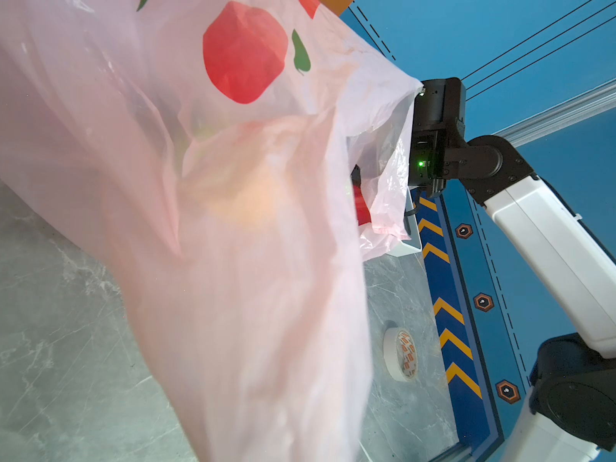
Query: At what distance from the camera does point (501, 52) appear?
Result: 0.594 metres
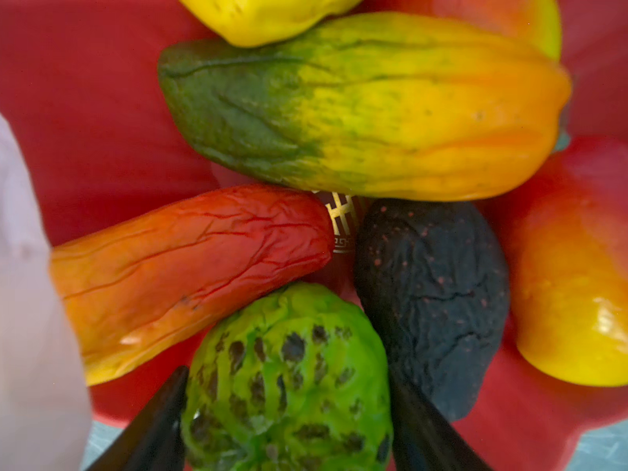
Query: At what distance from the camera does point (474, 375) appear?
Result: 0.102 metres
